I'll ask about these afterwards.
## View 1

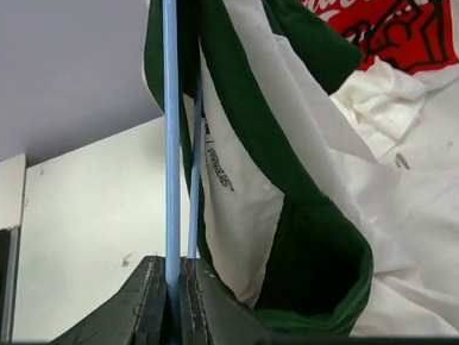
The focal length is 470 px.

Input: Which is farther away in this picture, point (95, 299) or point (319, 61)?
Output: Point (95, 299)
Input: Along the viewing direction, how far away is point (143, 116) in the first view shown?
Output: Around 78.4 centimeters
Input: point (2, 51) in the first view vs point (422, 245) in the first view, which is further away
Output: Point (2, 51) in the first view
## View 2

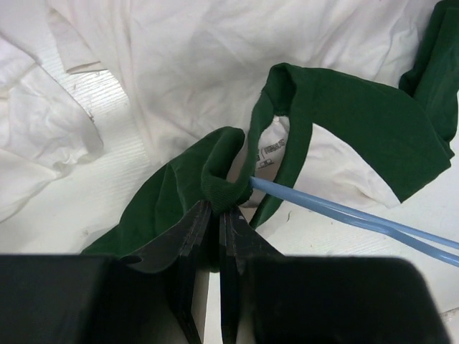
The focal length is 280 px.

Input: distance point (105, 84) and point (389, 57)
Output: Around 31.7 centimeters
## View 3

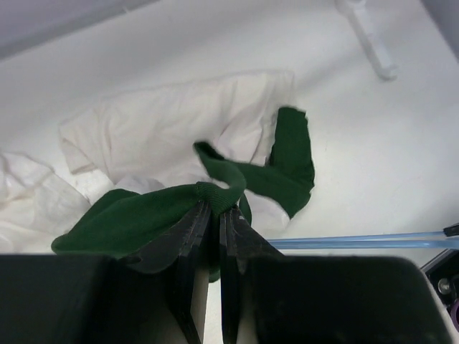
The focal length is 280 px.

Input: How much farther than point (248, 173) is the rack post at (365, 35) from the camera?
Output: Around 9.7 centimeters
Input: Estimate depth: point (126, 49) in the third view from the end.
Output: Around 72.2 centimeters
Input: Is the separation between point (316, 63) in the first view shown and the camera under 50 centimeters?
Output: Yes
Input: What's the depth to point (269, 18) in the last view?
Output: Around 56.4 centimeters
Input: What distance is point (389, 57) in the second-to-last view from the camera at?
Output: Around 31.3 centimeters
